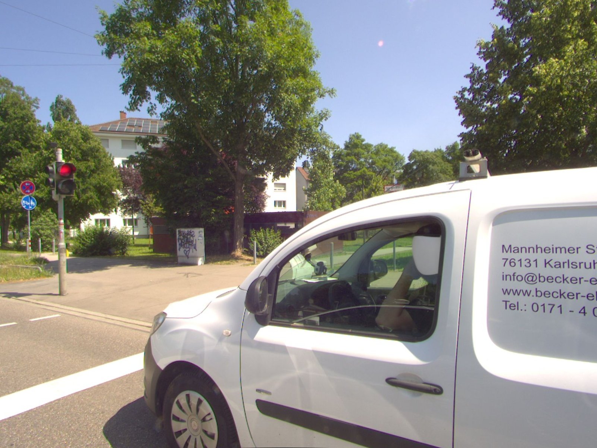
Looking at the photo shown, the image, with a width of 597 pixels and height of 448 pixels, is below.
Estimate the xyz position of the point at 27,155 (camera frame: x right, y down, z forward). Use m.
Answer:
(-24.60, -6.02, 32.14)

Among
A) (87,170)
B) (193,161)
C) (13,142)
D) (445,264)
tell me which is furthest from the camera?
(13,142)

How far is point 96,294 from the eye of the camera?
329 inches

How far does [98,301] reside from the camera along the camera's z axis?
25.0ft

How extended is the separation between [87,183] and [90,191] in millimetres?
828

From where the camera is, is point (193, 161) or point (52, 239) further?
point (52, 239)

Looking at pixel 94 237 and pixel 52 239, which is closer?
pixel 94 237

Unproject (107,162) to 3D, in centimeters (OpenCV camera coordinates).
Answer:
(-1598, -492, 2997)

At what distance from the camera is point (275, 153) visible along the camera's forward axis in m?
16.1

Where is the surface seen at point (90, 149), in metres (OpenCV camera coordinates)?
(-16.61, -5.72, 28.55)

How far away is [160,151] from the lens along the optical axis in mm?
16277

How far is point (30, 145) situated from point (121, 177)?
10.3 meters

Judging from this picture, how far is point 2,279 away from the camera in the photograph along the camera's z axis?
998cm

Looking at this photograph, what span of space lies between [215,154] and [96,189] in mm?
16542

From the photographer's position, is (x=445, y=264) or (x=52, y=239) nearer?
(x=445, y=264)

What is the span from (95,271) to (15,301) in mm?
4066

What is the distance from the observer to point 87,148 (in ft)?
93.2

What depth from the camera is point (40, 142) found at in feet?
109

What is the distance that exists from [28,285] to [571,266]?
1185cm

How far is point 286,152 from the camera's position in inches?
582

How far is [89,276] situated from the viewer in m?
10.9

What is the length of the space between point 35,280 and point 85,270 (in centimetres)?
206

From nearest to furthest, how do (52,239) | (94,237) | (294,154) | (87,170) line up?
1. (294,154)
2. (94,237)
3. (52,239)
4. (87,170)
